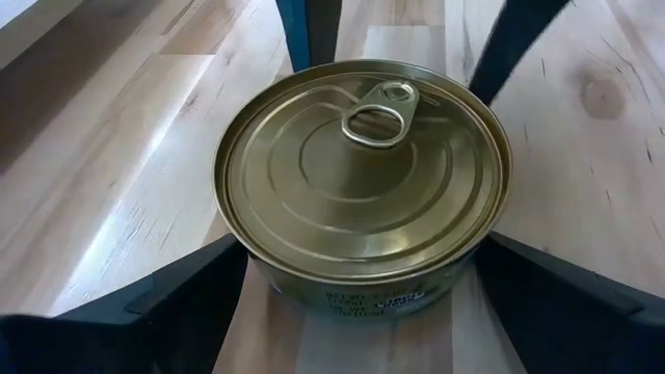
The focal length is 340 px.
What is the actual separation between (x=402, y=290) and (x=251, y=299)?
0.173 ft

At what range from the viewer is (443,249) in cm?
8.0

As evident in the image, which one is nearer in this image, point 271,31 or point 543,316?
point 543,316

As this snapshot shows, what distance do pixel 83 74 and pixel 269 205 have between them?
0.19 m

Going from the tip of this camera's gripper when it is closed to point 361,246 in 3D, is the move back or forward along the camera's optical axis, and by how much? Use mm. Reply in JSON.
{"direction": "back", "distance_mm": 27}

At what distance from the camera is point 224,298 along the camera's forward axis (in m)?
0.09

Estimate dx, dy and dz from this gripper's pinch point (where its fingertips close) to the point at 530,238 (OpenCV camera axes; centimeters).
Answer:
(5.6, -0.3, 0.3)

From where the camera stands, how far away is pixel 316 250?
3.26 inches

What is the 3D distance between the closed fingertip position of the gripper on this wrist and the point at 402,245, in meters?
0.03

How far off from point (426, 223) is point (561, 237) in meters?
0.06

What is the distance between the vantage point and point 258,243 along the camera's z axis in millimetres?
85

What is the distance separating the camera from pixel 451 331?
0.322ft

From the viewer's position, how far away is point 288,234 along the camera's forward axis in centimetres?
8.6

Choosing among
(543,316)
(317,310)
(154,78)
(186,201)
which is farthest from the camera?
(154,78)

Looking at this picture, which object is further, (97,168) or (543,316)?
(97,168)

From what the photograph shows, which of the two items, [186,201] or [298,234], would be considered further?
[186,201]

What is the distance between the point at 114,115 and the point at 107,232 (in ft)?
0.24

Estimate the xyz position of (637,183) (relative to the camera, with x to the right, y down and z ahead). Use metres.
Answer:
(0.109, -0.002, 0.120)

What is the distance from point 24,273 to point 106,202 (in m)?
0.04

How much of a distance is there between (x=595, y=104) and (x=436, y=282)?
0.395ft

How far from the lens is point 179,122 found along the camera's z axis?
16.5cm

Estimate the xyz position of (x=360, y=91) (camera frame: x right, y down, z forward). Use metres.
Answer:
(0.008, -0.032, 0.111)

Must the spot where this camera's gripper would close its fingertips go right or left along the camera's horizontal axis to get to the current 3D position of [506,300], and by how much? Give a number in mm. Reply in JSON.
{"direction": "right", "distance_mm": 36}

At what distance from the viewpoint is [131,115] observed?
0.17m

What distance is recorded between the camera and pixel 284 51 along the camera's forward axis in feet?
0.63

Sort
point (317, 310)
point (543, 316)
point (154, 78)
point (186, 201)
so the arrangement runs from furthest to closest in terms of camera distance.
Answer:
point (154, 78)
point (186, 201)
point (317, 310)
point (543, 316)

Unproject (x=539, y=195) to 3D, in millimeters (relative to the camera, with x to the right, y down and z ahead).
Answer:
(74, 2, 121)
